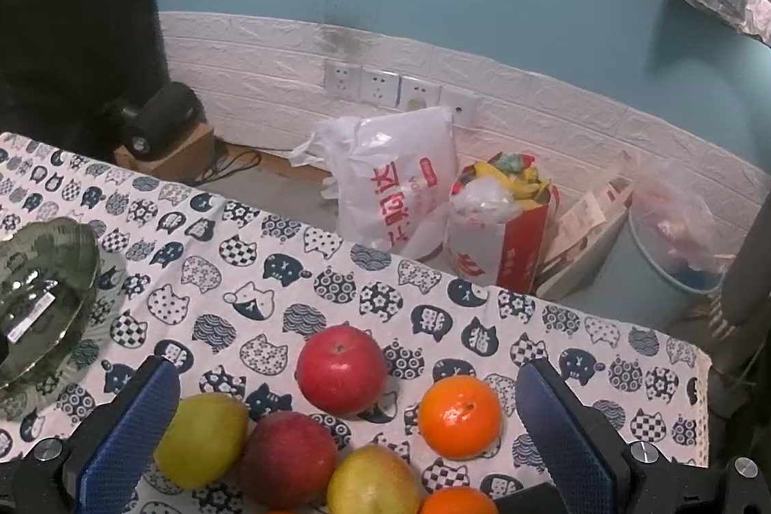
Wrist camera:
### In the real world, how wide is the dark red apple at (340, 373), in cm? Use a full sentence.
From the image, the width of the dark red apple at (340, 373) is estimated at 6.9 centimeters.

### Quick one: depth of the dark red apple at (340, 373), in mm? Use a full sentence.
From the lens, the dark red apple at (340, 373) is about 296 millimeters away.

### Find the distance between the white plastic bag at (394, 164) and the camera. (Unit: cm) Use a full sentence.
The camera is separated from the white plastic bag at (394, 164) by 77.6 centimeters.

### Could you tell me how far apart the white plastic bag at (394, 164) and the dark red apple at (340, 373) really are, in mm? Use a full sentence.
The distance from the white plastic bag at (394, 164) to the dark red apple at (340, 373) is 548 millimeters.

